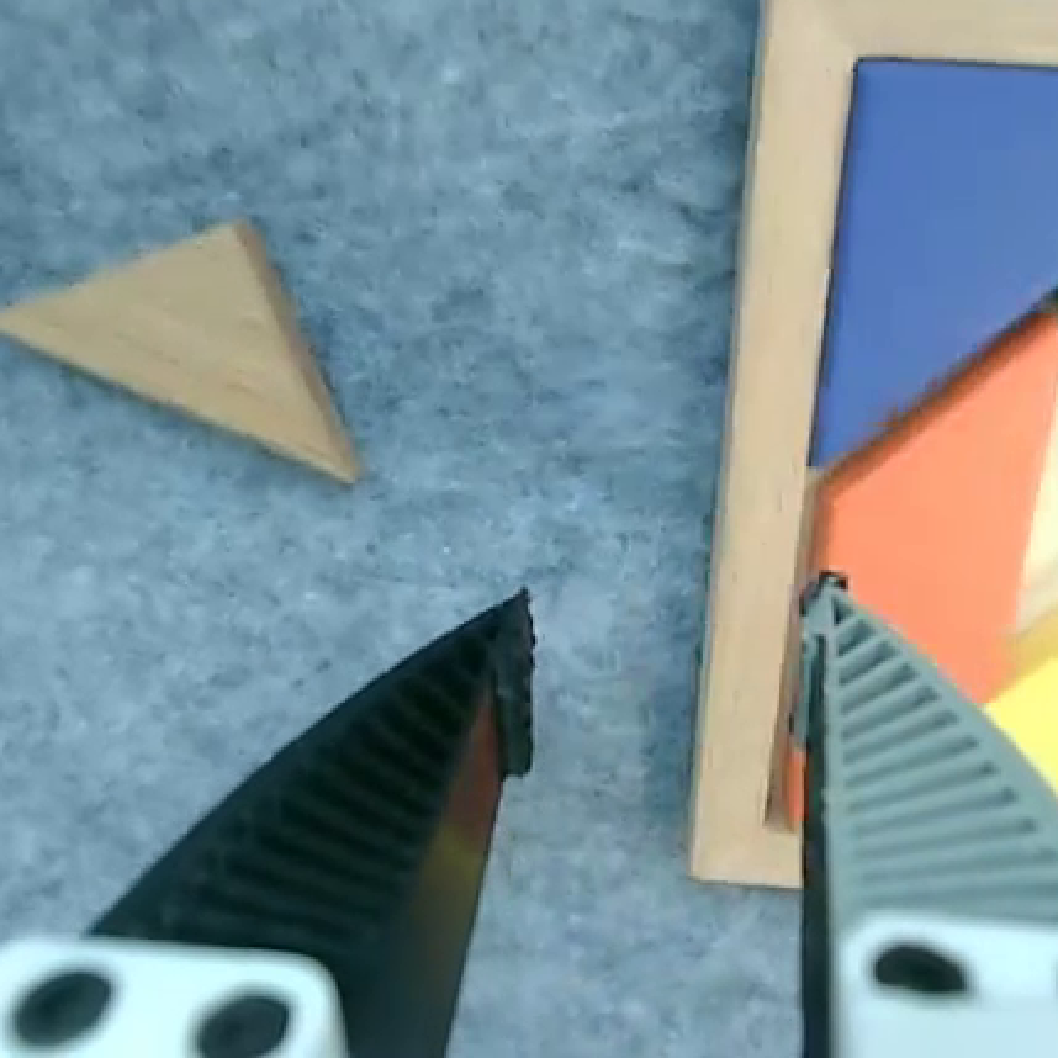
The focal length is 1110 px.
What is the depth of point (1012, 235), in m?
0.125
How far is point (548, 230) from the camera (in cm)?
13.6
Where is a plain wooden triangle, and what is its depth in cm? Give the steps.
Pixel: (188, 344)
Edge pixels: (165, 405), (243, 224)
Size in pixels = sqrt((243 - 165)^2 + (405 - 224)^2) = 197 px
True size ≈ 2.4 cm
Depth = focal length * true size / size in pixels = 1110 * 2.4 / 197 = 13.5 cm
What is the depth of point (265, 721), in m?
0.161
